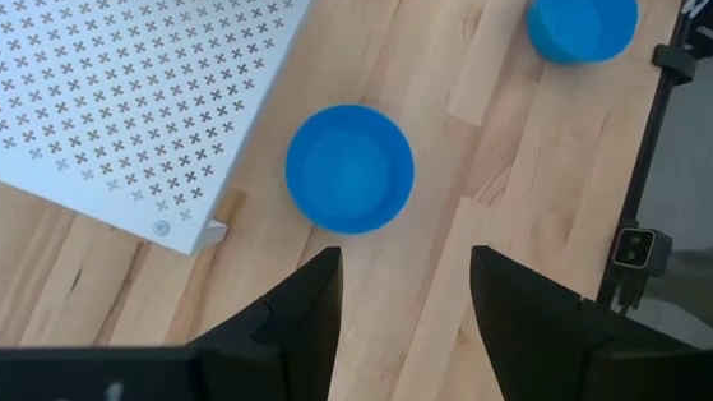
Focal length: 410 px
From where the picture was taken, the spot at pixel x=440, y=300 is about 44.0 cm away.
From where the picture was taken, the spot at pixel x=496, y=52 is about 46.3 cm away.
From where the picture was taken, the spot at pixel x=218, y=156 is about 27.8 cm away.
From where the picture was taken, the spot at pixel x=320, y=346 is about 8.0 cm away.
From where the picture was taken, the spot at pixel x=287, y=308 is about 7.1 cm away.
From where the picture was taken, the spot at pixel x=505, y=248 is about 45.4 cm away.
